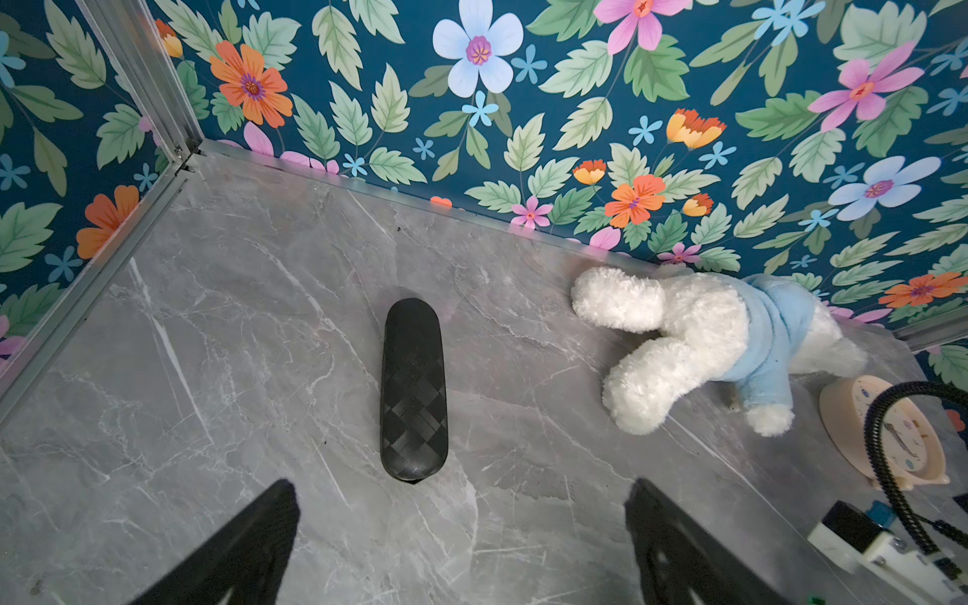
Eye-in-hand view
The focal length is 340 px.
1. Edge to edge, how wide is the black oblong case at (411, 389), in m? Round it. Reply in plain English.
The estimated width of the black oblong case at (411, 389) is 0.06 m.
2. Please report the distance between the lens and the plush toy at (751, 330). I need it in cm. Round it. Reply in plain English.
The plush toy at (751, 330) appears at a camera distance of 35 cm.
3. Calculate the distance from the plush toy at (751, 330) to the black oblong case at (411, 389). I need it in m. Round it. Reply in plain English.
The distance of the plush toy at (751, 330) from the black oblong case at (411, 389) is about 0.35 m.
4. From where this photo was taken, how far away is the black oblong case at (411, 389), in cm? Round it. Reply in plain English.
The black oblong case at (411, 389) sits 31 cm from the camera.
